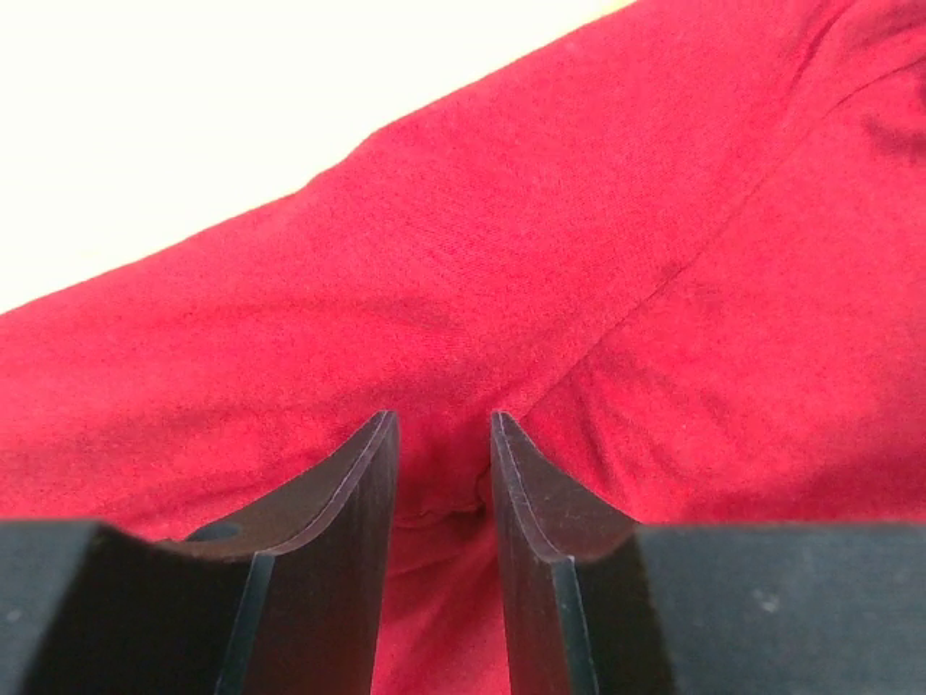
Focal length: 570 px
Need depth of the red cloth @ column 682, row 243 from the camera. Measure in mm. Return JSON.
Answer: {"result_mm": 167}
